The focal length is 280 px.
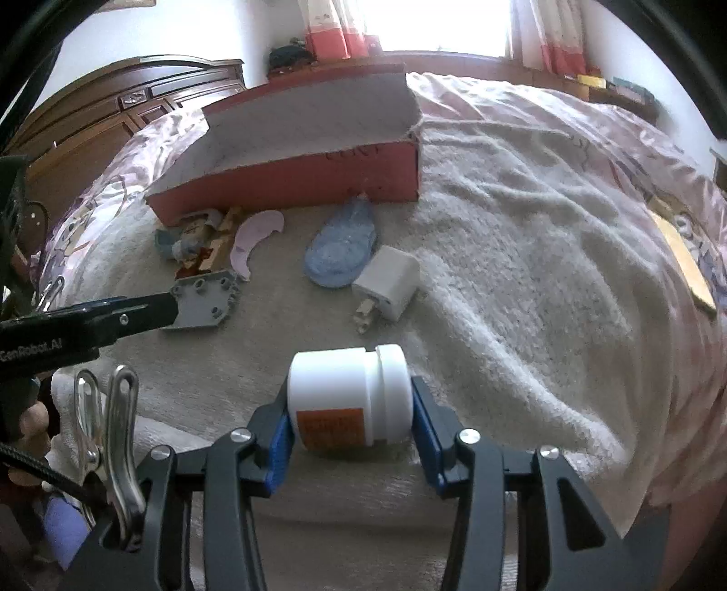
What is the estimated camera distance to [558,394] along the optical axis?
10.6 centimetres

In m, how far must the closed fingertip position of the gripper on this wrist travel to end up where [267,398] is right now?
0.046

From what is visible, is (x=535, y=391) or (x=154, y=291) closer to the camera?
(x=535, y=391)

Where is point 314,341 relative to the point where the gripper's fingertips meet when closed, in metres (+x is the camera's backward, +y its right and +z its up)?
(-0.020, -0.021, 0.020)

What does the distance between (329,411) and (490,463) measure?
5.2 centimetres

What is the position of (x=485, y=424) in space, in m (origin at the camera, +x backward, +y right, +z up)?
(-0.108, 0.060, -0.051)

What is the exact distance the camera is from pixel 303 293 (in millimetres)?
168

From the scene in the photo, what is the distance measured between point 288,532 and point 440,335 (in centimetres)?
12.0

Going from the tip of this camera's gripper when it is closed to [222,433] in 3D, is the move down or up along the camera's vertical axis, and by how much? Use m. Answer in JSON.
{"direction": "down", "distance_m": 0.028}

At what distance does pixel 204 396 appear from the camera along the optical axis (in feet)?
0.460

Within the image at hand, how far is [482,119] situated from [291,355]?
38.9 centimetres

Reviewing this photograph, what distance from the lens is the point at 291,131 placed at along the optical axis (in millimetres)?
306

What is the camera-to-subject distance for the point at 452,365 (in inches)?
4.98

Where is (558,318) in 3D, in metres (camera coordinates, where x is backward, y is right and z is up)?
(-0.126, 0.117, -0.004)

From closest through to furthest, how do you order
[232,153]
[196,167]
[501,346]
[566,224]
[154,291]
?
[501,346]
[566,224]
[154,291]
[196,167]
[232,153]

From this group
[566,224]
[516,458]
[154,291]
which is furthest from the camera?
[154,291]

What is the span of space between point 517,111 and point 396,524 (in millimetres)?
502

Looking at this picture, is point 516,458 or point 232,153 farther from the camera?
point 232,153

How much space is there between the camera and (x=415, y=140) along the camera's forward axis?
0.160 meters

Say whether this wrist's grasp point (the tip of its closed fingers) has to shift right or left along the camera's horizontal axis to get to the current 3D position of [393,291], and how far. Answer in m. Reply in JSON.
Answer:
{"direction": "right", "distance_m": 0.019}

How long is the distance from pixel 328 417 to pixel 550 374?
11.3 centimetres

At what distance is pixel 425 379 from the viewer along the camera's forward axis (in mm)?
127

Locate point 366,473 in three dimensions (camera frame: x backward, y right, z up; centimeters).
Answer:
(-10.1, 0.6, -6.7)

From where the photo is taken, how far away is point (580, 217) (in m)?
0.147

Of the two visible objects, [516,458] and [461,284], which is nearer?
[516,458]

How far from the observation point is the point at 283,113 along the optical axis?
28.3cm

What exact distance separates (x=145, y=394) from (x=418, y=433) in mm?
173
